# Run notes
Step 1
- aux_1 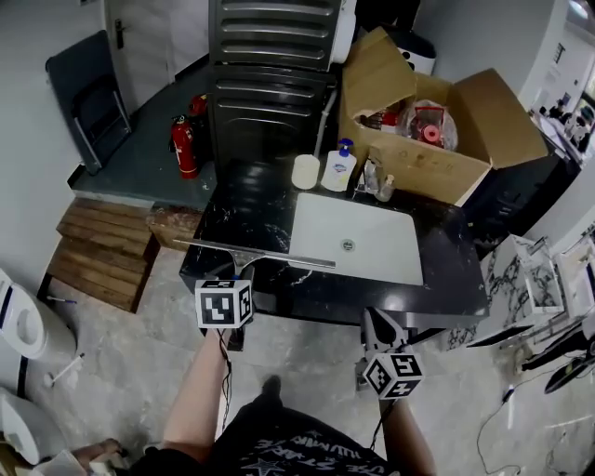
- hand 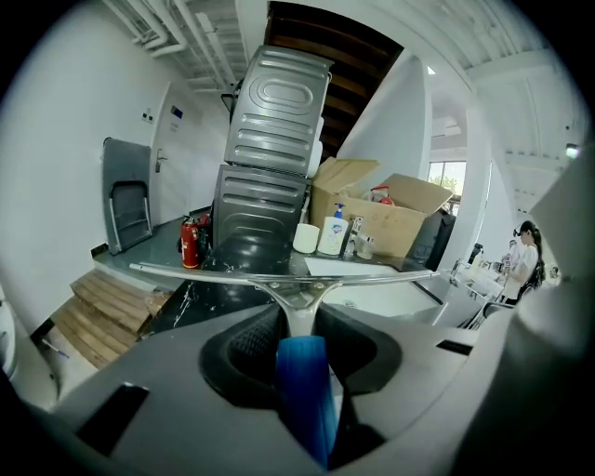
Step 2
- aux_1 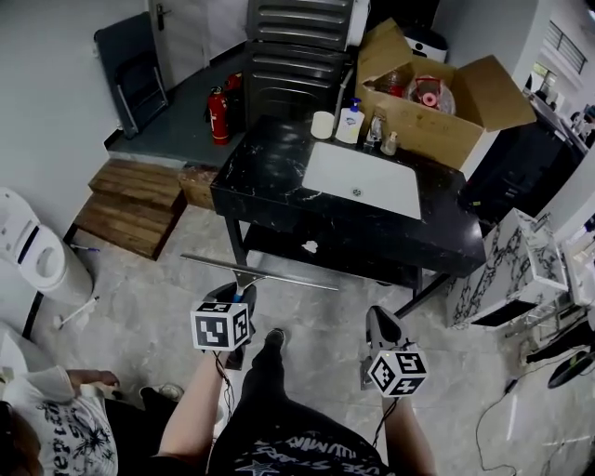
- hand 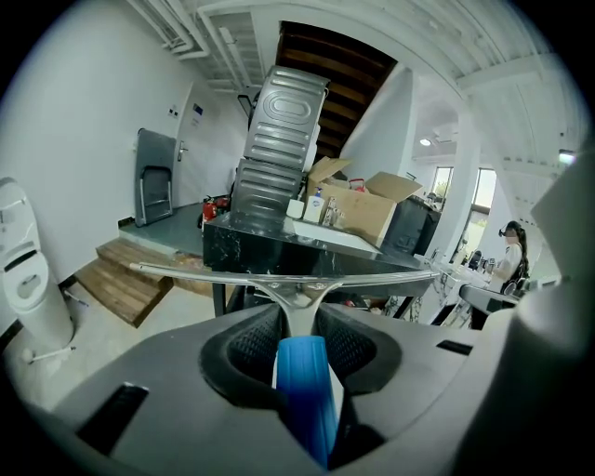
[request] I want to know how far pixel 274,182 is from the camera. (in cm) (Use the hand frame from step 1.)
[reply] 75.9
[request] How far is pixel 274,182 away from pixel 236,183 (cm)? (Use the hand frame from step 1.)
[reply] 21.7
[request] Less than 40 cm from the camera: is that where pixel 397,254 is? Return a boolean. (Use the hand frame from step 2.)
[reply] False
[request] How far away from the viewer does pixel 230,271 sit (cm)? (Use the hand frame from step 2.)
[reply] 43.9
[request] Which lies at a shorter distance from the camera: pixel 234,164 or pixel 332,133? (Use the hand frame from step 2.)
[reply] pixel 332,133
